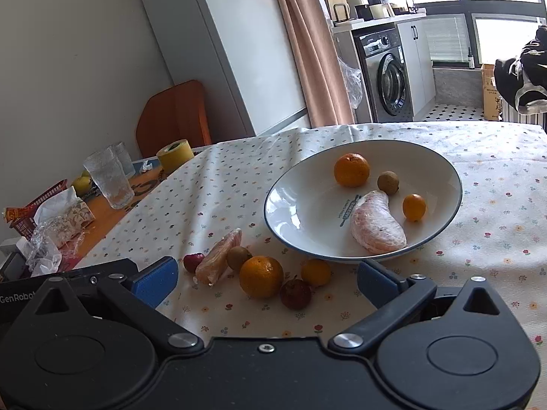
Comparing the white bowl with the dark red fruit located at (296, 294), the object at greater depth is the white bowl.
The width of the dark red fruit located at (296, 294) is 3 cm.
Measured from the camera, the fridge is 93 cm away.
